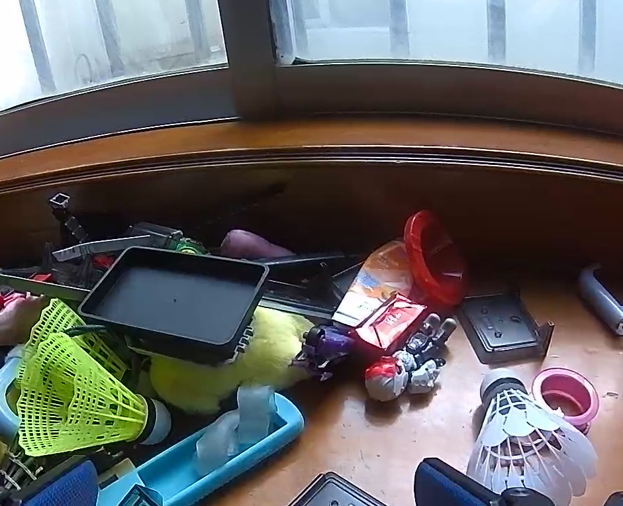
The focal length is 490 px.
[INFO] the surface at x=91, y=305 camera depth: 26 cm
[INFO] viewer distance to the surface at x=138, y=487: 19 cm
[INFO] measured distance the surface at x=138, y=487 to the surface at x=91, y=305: 11 cm
